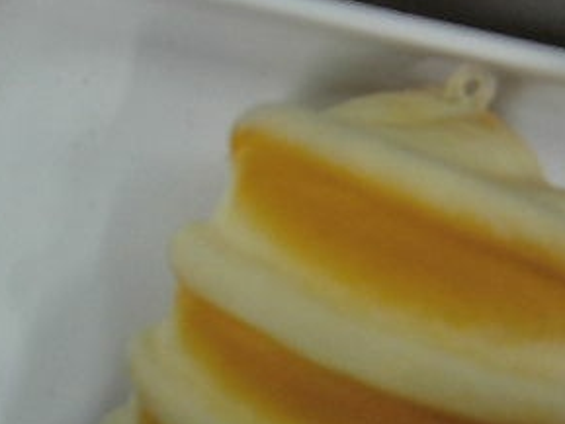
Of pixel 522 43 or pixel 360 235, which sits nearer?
pixel 360 235

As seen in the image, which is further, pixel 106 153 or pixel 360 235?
pixel 106 153

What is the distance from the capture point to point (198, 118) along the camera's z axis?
137 mm

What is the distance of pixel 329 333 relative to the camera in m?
0.10

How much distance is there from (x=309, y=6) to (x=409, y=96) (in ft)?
0.06

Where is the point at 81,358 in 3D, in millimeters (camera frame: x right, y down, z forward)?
(-33, 24, 147)

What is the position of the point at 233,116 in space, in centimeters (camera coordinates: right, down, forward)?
(-0.7, -1.4, 13.7)

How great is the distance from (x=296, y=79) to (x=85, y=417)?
0.218ft

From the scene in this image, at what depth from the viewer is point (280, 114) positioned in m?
0.11

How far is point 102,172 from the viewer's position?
13.8 centimetres

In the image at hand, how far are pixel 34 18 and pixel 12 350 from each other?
5.5 cm

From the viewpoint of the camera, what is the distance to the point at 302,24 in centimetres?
13.0

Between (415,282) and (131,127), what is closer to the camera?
(415,282)

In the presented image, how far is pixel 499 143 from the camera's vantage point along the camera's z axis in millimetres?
122

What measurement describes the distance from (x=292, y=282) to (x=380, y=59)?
4.4cm

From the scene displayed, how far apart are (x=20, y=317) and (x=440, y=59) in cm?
7.6

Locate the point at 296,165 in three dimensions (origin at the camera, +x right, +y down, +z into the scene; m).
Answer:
(0.001, -0.005, 0.107)

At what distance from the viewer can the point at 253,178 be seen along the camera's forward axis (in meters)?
0.11

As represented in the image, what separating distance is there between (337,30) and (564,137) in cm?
3.9

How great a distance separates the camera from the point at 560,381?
0.362ft

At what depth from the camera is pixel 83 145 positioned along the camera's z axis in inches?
5.39
